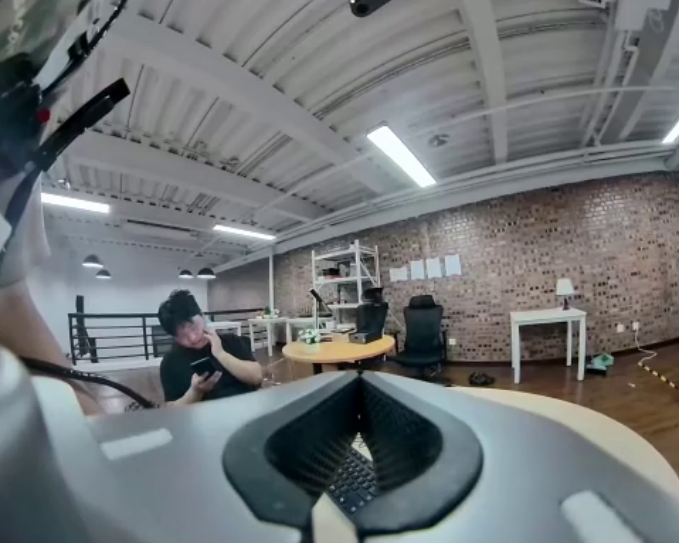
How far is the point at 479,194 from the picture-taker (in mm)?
2539

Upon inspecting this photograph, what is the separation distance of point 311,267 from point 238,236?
1915 millimetres

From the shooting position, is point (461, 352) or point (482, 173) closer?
point (482, 173)

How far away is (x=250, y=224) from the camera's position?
16.149 feet

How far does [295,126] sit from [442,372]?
3279mm

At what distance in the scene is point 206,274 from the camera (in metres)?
4.995

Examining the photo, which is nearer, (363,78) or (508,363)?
(363,78)

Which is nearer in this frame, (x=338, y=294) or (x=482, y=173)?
(x=482, y=173)

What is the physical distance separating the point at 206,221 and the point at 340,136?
11.404 feet

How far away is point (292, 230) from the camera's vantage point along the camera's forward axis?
13.952 feet

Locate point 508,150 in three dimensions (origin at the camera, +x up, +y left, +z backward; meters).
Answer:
(1.648, -2.246, -2.174)

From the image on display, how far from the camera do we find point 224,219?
4.537 metres

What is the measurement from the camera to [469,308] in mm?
2613

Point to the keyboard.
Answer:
(352, 477)

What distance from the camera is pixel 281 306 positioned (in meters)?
5.101

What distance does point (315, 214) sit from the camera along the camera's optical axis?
4046 millimetres

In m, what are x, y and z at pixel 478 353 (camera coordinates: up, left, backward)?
(-1.138, -1.866, -2.484)

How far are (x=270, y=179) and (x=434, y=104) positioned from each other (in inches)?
96.06
